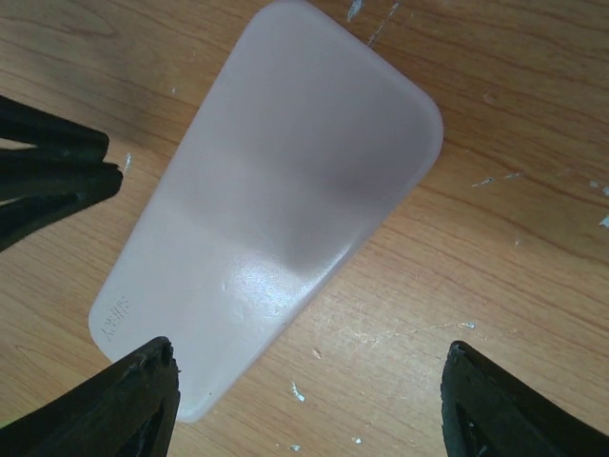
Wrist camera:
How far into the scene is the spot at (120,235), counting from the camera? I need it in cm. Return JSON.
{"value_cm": 18.5}
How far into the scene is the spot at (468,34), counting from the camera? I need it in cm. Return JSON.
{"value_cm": 11.6}
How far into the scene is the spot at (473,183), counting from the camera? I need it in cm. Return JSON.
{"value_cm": 12.5}
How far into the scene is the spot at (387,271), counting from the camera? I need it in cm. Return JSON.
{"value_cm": 14.3}
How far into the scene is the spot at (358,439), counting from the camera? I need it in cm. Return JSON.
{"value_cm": 16.5}
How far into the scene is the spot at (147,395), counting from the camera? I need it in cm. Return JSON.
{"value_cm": 7.9}
